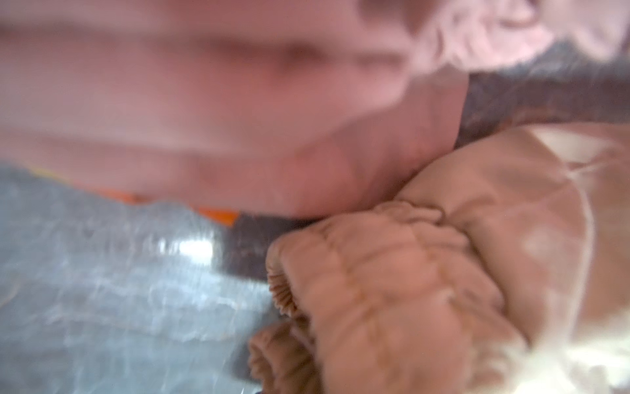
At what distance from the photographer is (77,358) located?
96 mm

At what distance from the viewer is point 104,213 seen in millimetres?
78

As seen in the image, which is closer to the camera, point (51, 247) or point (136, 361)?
point (51, 247)

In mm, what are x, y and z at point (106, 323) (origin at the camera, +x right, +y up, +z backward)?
(-87, -50, -93)

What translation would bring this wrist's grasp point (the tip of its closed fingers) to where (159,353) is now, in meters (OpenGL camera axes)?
(-0.071, -0.018, -0.009)

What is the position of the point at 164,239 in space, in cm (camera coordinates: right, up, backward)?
(-5.7, -1.6, -8.5)

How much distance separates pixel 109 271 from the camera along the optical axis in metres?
0.09

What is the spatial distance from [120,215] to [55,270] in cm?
3.3

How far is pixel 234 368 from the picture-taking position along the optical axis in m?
0.12

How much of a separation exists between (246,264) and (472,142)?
11.0 centimetres

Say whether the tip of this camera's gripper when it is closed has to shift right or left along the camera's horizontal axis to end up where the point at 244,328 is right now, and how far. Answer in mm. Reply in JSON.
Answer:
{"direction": "left", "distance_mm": 32}

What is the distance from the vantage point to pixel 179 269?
91mm

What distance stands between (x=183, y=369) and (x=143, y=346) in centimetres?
2.3

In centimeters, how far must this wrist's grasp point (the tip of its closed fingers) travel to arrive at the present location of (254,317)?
3.0

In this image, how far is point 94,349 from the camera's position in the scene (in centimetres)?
9.6

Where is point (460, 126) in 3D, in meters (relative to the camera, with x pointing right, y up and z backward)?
(0.062, 0.027, -0.092)

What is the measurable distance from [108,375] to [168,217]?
0.272ft

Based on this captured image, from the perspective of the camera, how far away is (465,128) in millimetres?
93

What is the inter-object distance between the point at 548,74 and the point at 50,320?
22.3cm

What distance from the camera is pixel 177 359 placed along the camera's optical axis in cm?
10.6

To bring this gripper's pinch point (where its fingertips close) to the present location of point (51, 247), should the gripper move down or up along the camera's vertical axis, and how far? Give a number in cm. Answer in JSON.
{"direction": "up", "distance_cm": 3.4}

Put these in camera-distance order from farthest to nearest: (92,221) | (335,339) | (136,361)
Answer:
(136,361) > (92,221) > (335,339)

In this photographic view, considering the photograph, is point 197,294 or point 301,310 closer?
point 301,310

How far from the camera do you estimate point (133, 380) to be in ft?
0.34

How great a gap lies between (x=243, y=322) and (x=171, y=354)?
0.04 meters

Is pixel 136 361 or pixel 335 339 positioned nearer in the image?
pixel 335 339

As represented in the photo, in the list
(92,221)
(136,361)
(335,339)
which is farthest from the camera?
(136,361)
